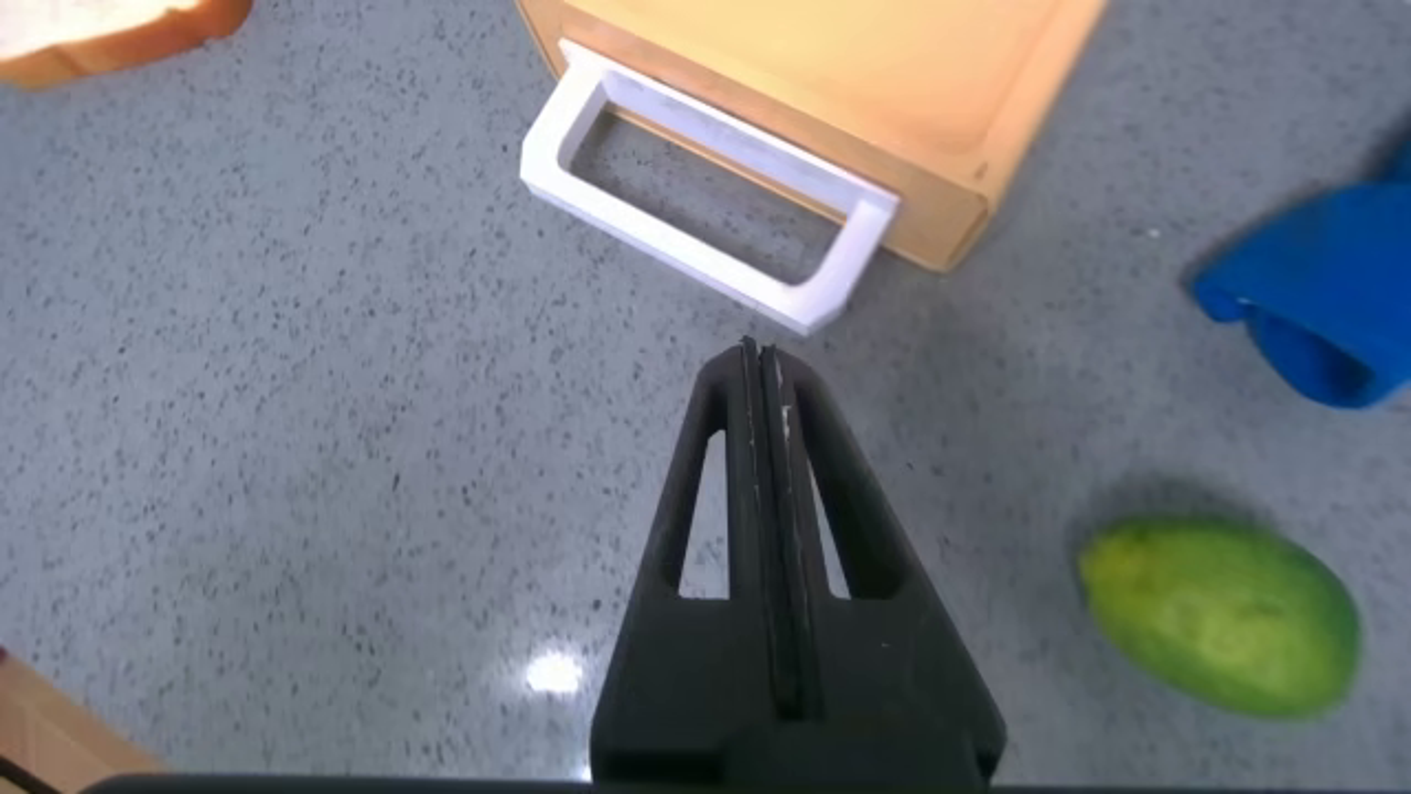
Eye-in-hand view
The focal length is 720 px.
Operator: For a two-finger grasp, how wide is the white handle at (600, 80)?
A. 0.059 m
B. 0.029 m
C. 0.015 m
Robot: A. 0.059 m
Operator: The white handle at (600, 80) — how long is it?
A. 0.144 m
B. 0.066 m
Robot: A. 0.144 m
